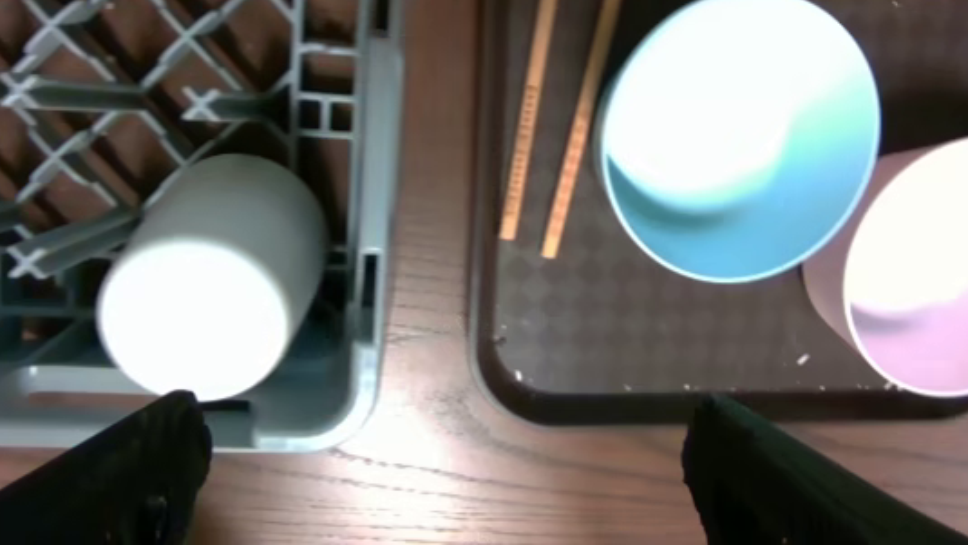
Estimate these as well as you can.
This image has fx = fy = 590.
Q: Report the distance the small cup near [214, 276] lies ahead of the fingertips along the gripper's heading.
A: 78 millimeters
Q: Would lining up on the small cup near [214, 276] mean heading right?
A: Nope
